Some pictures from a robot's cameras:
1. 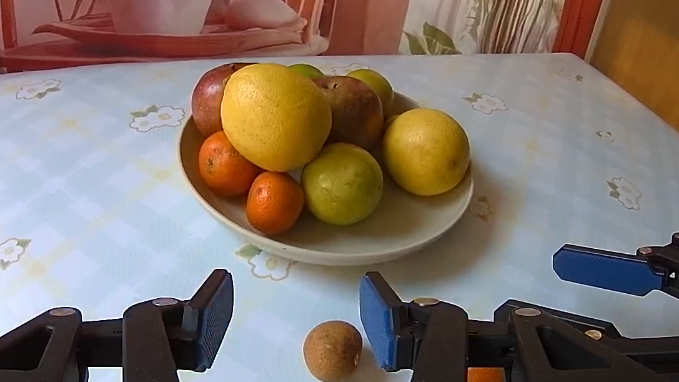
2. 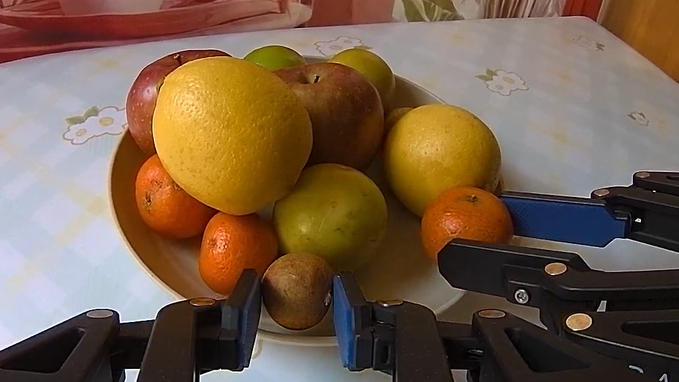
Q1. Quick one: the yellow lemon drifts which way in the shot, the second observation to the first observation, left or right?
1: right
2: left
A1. 1

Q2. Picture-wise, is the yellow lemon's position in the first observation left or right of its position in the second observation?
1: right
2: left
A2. 1

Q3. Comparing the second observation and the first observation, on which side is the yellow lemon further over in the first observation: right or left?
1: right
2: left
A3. 1

